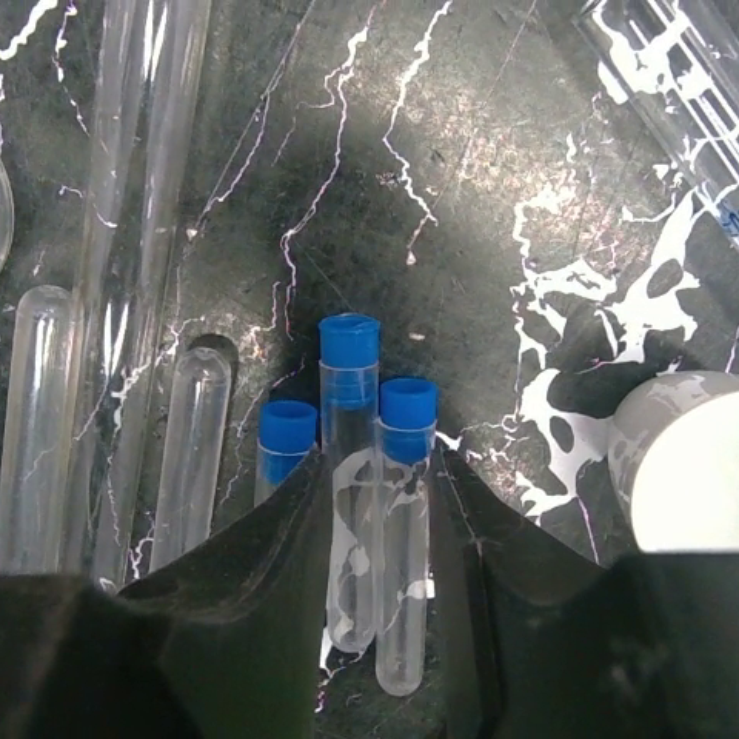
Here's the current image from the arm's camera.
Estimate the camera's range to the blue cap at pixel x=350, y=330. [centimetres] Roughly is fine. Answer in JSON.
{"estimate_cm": 14}
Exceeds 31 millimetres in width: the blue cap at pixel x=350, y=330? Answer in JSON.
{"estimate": false}
